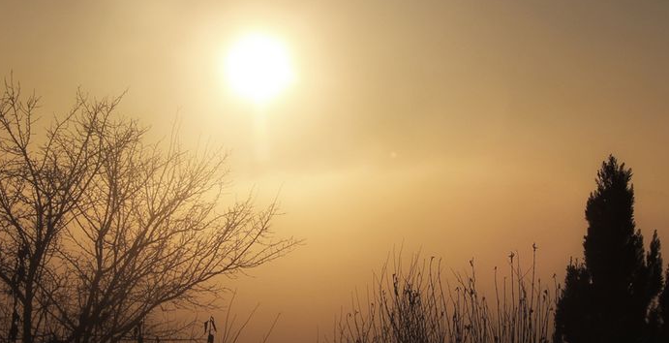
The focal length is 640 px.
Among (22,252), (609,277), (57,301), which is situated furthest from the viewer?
(609,277)

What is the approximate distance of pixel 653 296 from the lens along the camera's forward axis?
27641 mm

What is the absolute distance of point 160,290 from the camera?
75.2 ft

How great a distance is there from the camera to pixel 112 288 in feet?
72.3

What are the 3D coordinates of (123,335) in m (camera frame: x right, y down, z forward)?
(-5.98, 4.64, 18.35)

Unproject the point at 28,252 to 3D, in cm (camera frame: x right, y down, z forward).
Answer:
(-905, 238, 1907)

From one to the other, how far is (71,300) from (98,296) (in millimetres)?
962

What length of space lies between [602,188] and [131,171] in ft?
66.4

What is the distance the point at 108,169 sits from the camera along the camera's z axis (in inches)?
909

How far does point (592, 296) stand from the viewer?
25491mm

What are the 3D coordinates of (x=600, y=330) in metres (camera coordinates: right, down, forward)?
(3.46, 2.07, 8.40)

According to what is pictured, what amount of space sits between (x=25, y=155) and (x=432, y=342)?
18.3 meters

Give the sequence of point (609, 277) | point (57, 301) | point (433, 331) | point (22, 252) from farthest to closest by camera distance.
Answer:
point (609, 277) → point (57, 301) → point (22, 252) → point (433, 331)

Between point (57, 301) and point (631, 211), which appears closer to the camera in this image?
point (57, 301)

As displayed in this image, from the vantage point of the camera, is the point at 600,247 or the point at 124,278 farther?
the point at 600,247

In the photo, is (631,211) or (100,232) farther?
(631,211)

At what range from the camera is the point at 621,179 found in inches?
1116

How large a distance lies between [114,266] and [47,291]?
248cm

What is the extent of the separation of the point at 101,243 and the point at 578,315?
57.7ft

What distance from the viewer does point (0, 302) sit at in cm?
1980

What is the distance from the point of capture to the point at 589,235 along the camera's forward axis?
93.8 ft

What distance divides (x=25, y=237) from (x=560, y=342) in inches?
719

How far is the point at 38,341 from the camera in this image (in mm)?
19557
